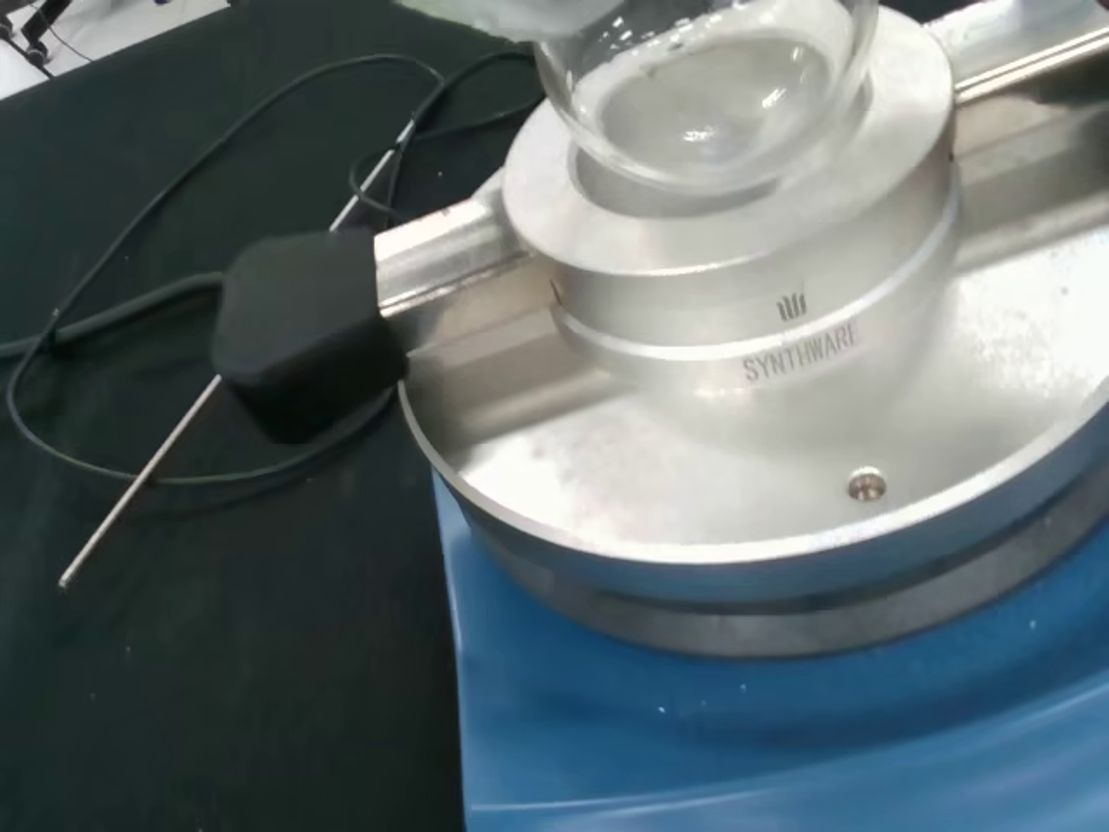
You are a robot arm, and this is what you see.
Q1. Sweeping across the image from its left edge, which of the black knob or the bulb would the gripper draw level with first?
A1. the black knob

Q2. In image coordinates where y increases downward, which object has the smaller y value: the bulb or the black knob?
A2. the bulb

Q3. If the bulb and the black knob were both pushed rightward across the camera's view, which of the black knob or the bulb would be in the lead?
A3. the bulb

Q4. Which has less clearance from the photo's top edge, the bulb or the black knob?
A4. the bulb

